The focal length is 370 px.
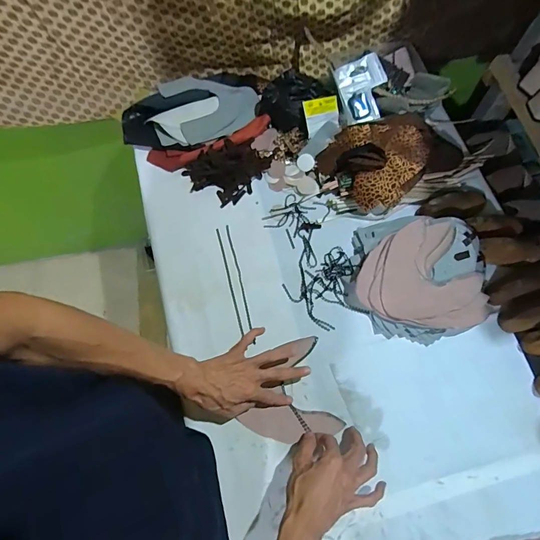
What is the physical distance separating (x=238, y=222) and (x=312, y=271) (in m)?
0.175

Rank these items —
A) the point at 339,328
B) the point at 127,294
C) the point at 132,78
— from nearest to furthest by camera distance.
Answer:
1. the point at 339,328
2. the point at 132,78
3. the point at 127,294

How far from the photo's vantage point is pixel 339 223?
736 mm

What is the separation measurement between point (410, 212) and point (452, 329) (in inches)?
9.72

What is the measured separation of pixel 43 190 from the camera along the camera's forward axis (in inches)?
46.79

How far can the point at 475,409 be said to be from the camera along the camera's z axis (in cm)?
61.3

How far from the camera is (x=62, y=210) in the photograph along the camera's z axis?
1268mm

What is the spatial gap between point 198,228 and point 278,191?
0.178 m

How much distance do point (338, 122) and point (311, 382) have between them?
0.530m

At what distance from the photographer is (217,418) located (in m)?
0.596

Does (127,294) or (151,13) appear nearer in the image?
(151,13)

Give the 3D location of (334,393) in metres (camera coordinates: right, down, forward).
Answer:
(0.106, 0.204, 0.613)

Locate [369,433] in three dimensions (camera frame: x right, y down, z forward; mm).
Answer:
(158, 260, 592)

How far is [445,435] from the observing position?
59.6 centimetres

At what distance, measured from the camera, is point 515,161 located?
2.688ft

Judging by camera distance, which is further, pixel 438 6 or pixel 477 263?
pixel 438 6

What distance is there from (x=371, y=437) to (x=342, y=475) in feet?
0.388

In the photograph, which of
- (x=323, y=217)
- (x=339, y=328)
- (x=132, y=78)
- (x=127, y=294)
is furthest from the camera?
(x=127, y=294)

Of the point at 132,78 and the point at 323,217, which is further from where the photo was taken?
the point at 132,78

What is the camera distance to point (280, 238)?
28.45 inches

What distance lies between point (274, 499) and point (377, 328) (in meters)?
0.316

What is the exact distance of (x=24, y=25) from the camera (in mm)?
700

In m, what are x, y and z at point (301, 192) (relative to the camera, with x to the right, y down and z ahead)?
(0.065, -0.158, 0.756)
